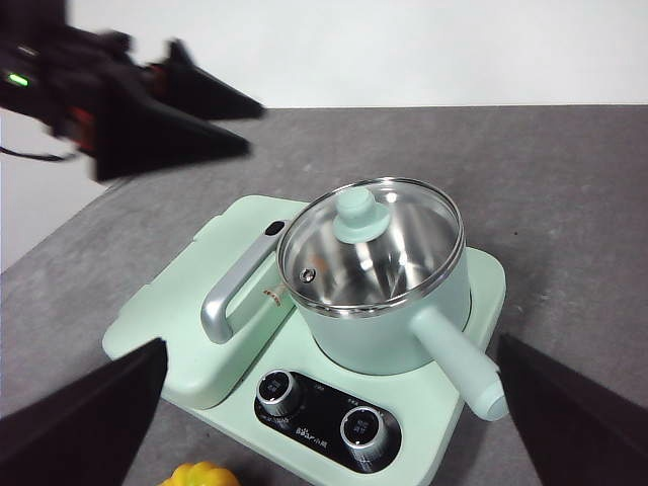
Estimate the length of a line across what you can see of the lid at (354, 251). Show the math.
Physical size ≈ 15.3 cm
Opposite edges: (283, 279), (458, 213)
Size in the image = √((458 - 283)² + (279 - 213)²) = 187 px
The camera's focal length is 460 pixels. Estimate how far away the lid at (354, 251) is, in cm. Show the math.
Depth = focal length × physical size / size in the image = 460 × 15.3 / 187 = 37.6 cm
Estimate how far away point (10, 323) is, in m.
0.69
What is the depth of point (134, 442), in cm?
10.6
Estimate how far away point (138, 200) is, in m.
0.86
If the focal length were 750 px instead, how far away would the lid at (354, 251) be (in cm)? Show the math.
Depth = focal length × physical size / size in the image = 750 × 15.3 / 187 = 61.4 cm
